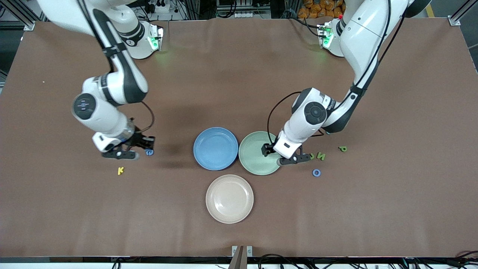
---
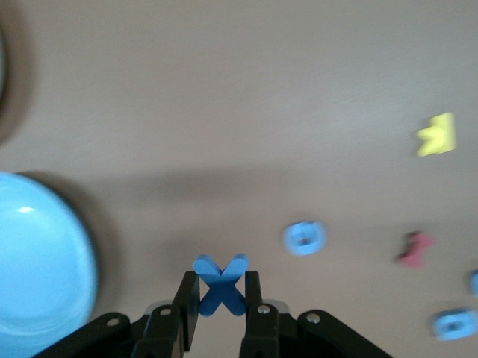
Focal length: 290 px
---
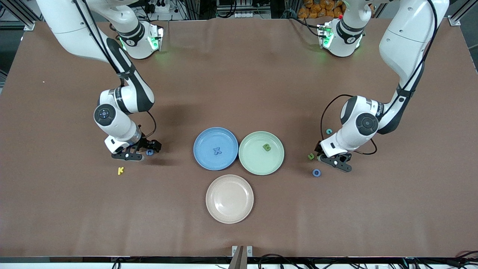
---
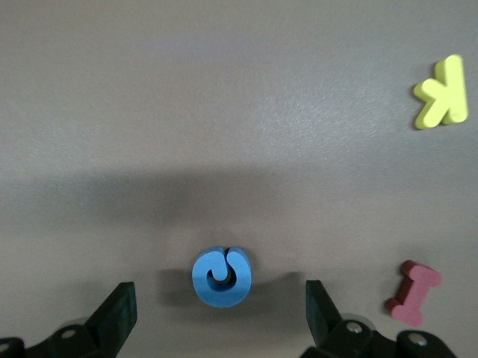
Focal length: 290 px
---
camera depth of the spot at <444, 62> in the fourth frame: 5.6 in
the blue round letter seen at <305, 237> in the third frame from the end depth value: 10.9 in
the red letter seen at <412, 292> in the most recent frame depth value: 6.0 in
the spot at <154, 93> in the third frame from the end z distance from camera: 11.0 in
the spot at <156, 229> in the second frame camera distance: 11.6 in
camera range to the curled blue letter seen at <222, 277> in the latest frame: 5.9 in
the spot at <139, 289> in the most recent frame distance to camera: 6.3 in
